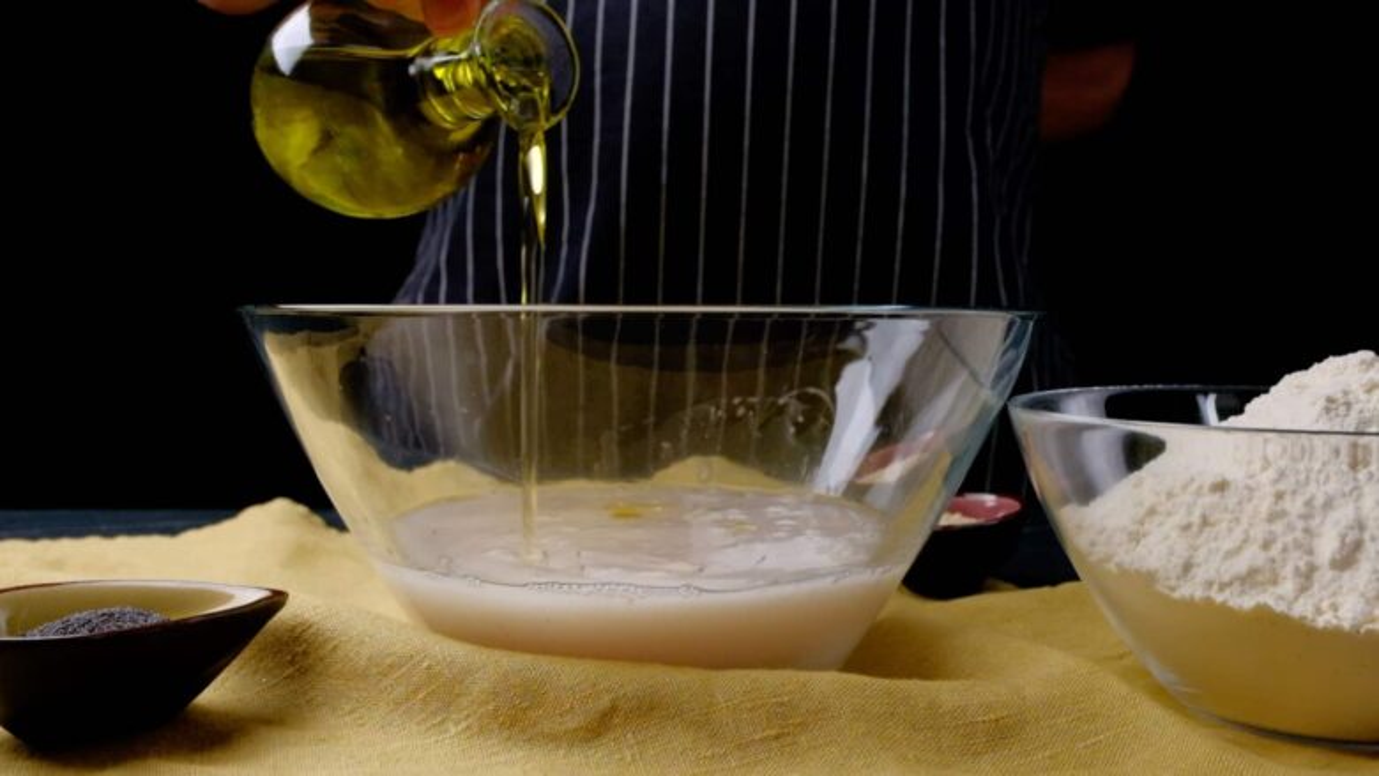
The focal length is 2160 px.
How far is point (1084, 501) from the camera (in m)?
0.649
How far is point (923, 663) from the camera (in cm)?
70.1
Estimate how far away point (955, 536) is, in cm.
77.8
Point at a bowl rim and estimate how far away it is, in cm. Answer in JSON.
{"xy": [614, 311], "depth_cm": 67.1}
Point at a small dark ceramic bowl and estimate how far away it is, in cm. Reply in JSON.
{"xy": [967, 545], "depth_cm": 78.0}
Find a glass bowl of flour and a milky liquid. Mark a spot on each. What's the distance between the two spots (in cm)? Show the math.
Glass bowl of flour: pixel (1229, 536), depth ≈ 60.8 cm
Milky liquid: pixel (651, 573), depth ≈ 65.9 cm
Difference in the image plane ≈ 16.4 cm
Depth difference = 65.9 - 60.8 = 5.1 cm
Straight-line distance = √(difference in the image plane² + depth difference²) = √(16.4² + 5.1²) = 17.2 cm
